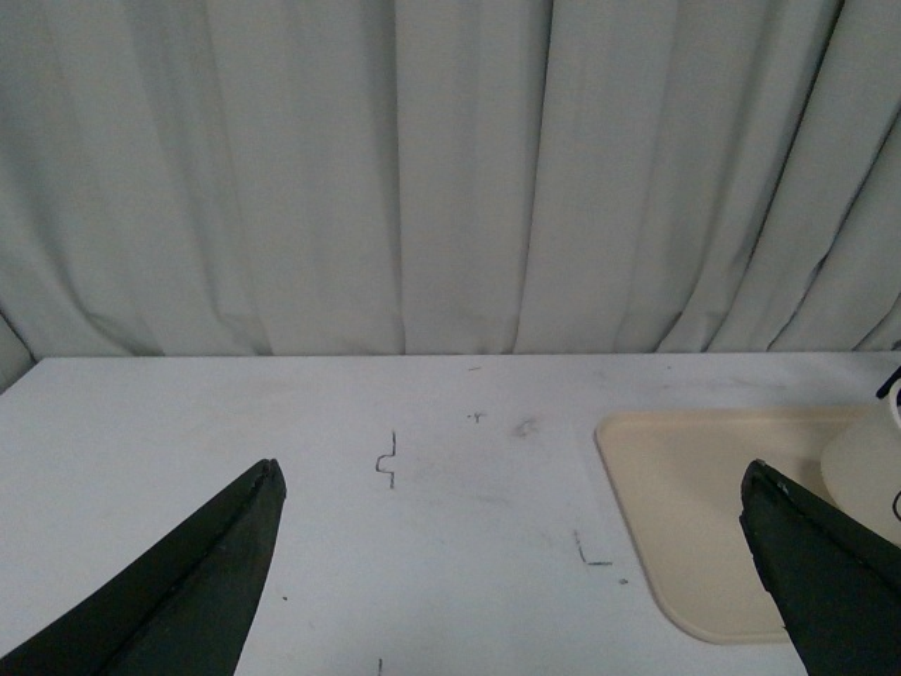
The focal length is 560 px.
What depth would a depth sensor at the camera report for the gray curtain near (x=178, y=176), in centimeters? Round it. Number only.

48

